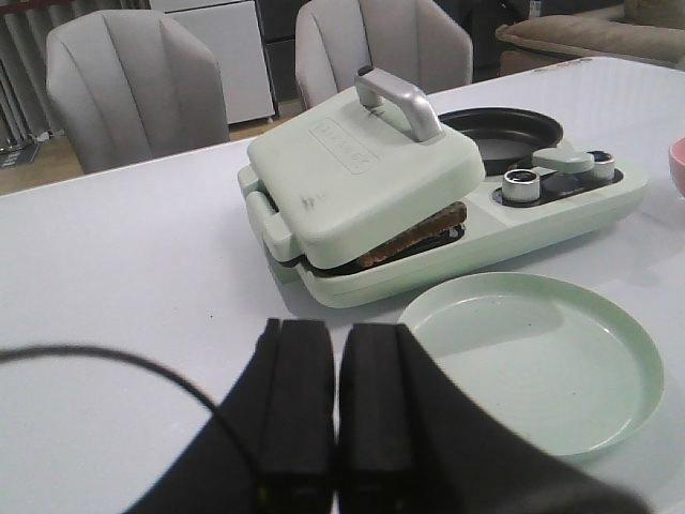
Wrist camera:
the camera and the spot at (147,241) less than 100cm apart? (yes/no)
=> Yes
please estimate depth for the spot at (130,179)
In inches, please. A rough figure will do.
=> Estimated at 32in.
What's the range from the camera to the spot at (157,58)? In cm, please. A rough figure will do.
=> About 160cm from the camera.
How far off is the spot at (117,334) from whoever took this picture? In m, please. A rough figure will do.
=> About 0.48m.
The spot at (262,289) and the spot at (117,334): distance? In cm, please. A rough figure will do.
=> It comes to 14cm.
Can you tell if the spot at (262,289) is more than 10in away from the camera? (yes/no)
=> Yes
